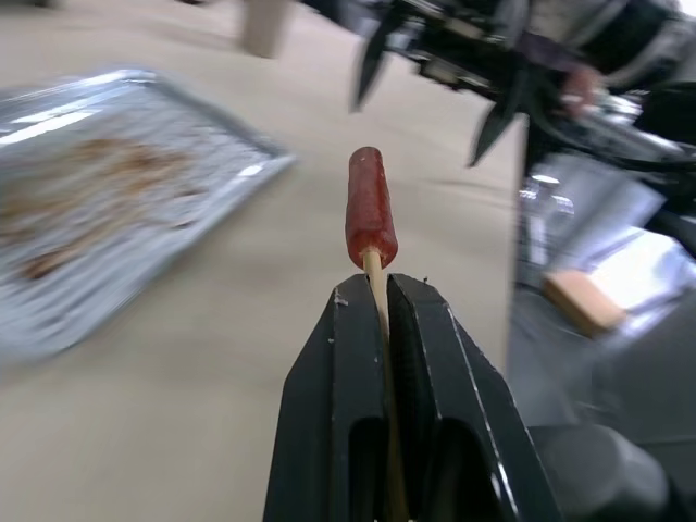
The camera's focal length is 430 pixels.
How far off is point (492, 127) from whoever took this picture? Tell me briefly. Point (492, 127) lies at roughly 0.281 m from the camera.
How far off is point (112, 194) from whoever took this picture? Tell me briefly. Point (112, 194) lies at roughly 0.226 m from the camera.
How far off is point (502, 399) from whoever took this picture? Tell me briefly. Point (502, 399) lies at roughly 0.062 m from the camera.
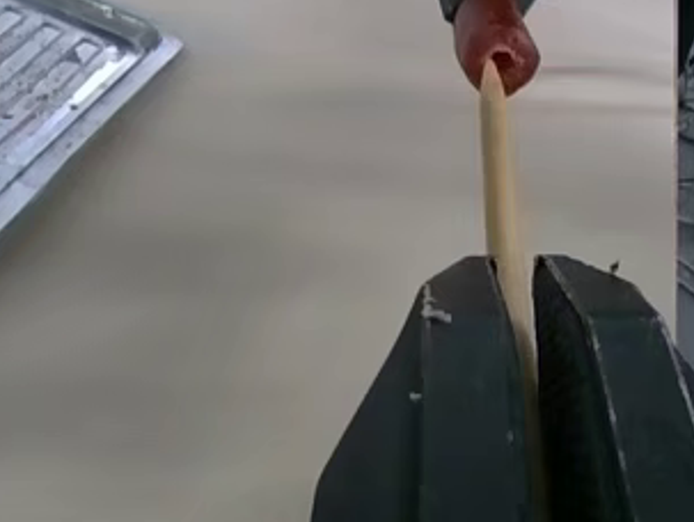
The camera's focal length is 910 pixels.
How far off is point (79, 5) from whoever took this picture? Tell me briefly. Point (79, 5) lies at roughly 0.305 m from the camera.
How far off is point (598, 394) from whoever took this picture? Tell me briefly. Point (598, 394) lies at roughly 0.067 m from the camera.
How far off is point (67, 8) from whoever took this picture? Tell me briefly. Point (67, 8) lies at roughly 0.306 m from the camera.
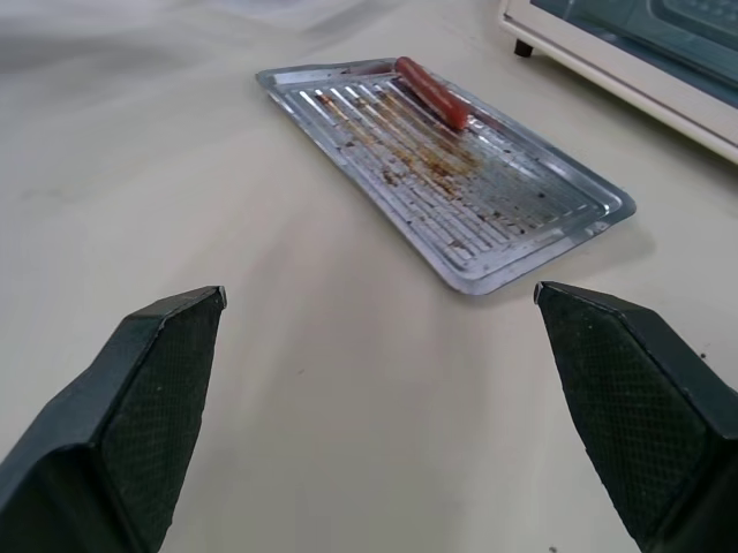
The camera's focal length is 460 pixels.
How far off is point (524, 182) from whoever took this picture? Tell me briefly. Point (524, 182) lies at roughly 0.278 m from the camera.
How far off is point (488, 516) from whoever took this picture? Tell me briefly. Point (488, 516) lies at roughly 0.143 m from the camera.
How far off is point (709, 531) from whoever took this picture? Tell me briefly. Point (709, 531) lies at roughly 0.057 m from the camera.
